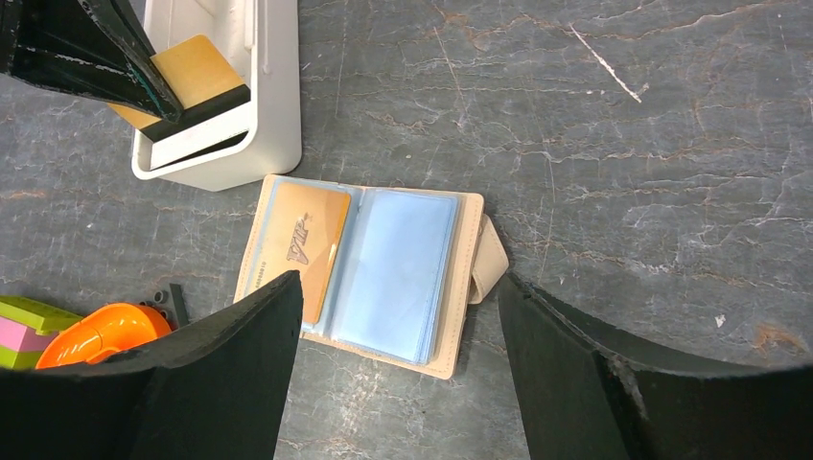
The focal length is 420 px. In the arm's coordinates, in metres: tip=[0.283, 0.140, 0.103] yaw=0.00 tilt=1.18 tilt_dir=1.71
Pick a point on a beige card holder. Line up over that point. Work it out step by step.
Beige card holder: pixel (478, 259)
Where the gripper would land: (450, 300)
Offset right in the image ≈ 0.016 m
Offset up in the image ≈ 0.023 m
Image right, in the arm's axes = (cos(yaw), sin(yaw)) = (cos(0.00), sin(0.00)) = (1.000, 0.000)
Image up, in the arm's axes = (-sin(yaw), cos(yaw)) = (0.000, 1.000)
Move = offset right * image right + offset up * image up = 0.016 * (1.000, 0.000) + 0.023 * (0.000, 1.000) = (0.016, 0.023) m
Target = tip + move = (0.283, 0.140) + (0.016, 0.023) = (0.299, 0.163) m
Distance to move = sqrt(0.016^2 + 0.023^2) = 0.028 m
Lined up to begin with (within 0.02 m)? 0.028 >= 0.02, so no
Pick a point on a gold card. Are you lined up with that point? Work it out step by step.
Gold card: pixel (309, 208)
Where the gripper would land: (450, 300)
Offset right in the image ≈ -0.093 m
Offset up in the image ≈ 0.063 m
Image right, in the arm's axes = (cos(yaw), sin(yaw)) = (cos(0.00), sin(0.00)) = (1.000, 0.000)
Image up, in the arm's axes = (-sin(yaw), cos(yaw)) = (0.000, 1.000)
Move = offset right * image right + offset up * image up = -0.093 * (1.000, 0.000) + 0.063 * (0.000, 1.000) = (-0.093, 0.063) m
Target = tip + move = (0.283, 0.140) + (-0.093, 0.063) = (0.190, 0.203) m
Distance to move = sqrt((-0.093)^2 + 0.063^2) = 0.112 m
Lined up (within 0.02 m)? 0.112 >= 0.02, so no
